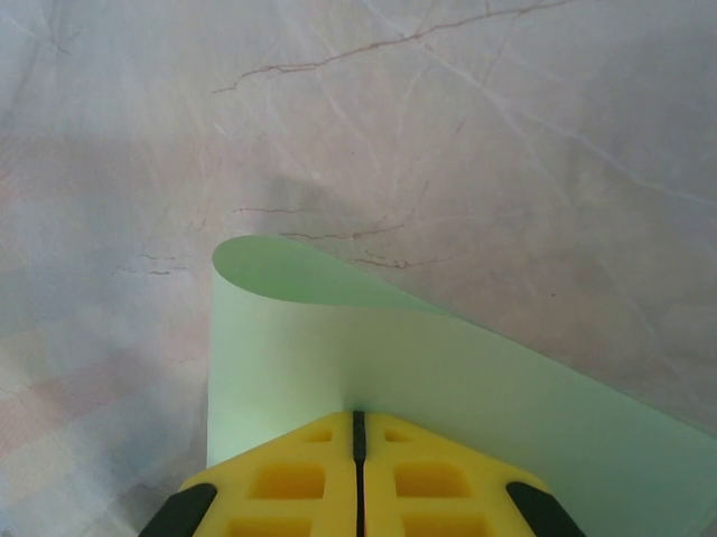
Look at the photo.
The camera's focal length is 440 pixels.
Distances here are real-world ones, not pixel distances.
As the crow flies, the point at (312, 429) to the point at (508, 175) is 5.6 cm.
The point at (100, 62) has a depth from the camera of 11.2 cm.
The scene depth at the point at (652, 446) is 6.2 cm.
